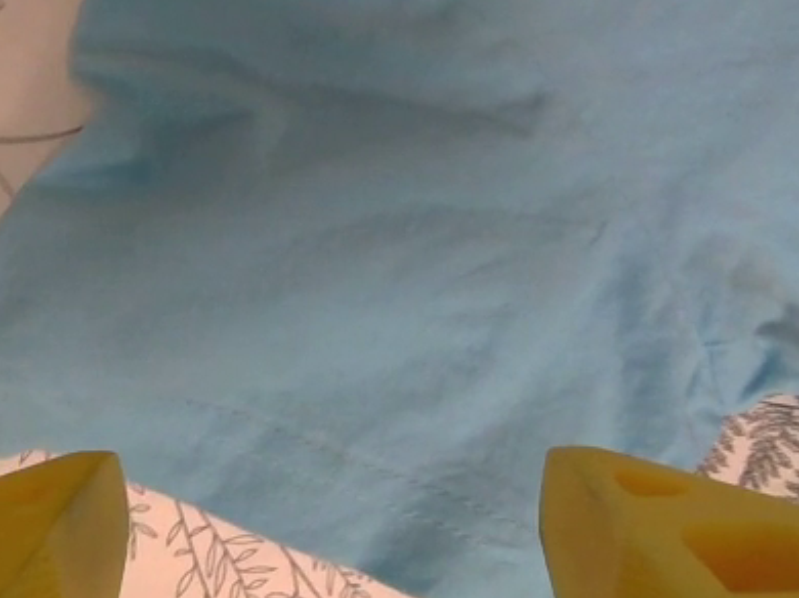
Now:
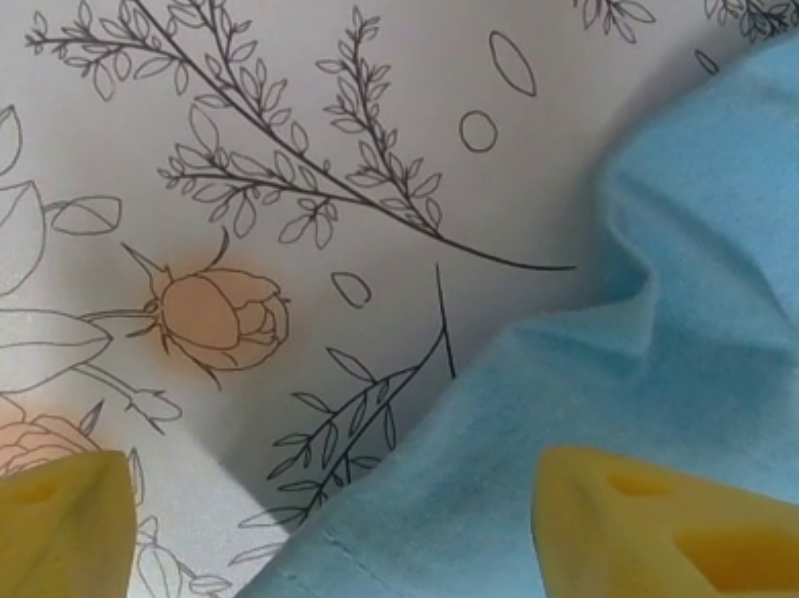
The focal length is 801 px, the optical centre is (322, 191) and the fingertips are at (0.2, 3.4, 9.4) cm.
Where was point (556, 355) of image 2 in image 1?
[81, 183]
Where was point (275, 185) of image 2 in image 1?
out of view
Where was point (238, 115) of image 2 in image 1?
out of view
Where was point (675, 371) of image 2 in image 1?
[184, 159]
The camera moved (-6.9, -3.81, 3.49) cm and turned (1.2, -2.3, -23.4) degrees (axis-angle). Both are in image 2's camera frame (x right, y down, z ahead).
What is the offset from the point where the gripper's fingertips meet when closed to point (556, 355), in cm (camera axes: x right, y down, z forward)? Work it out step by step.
Same point in image 1: (81, 183)
Lens distortion: small
Without the rotation = (81, 183) rotated by (-1.2, 2.3, 23.4) degrees = (134, 112)
Disparity in x = 134 - 556 = -422 px
Pixels from centre = 134 - 322 = -188 px
Depth = (focal length * move right - pixels from centre * move ahead) / disparity = (801 * (-6.9) - (-188) * 3.49) / (-422) = (-5526.9 - (-656.12)) / (-422) = -4870.78 / (-422) = 11.5 cm
Right of the camera = (x - centre x) * depth / focal length = (556 - 322) * 11.5 / 801 = 3.4 cm
Down from the camera = (y - centre y) * depth / focal length = (355 - 191) * 11.5 / 801 = 2.4 cm
From the fingertips = (right, down, depth) - fingertips = (3.4, 2.4, 11.5) - (0.2, 3.4, 9.4) = (3.2, -1.0, 2.1) cm
Between the fingers? no
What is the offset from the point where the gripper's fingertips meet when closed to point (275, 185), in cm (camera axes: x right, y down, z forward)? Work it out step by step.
Same point in image 1: out of view, so can't triangulate
Depth by eye ≈ 11.8 cm
Right of the camera = (x - centre x) * depth / focal length = (275 - 322) * 11.8 / 801 = -0.7 cm
Down from the camera = (y - centre y) * depth / focal length = (185 - 191) * 11.8 / 801 = -0.1 cm
From the fingertips = (right, down, depth) - fingertips = (-0.7, -0.1, 11.8) - (0.2, 3.4, 9.4) = (-0.9, -3.5, 2.4) cm
Between the fingers? no
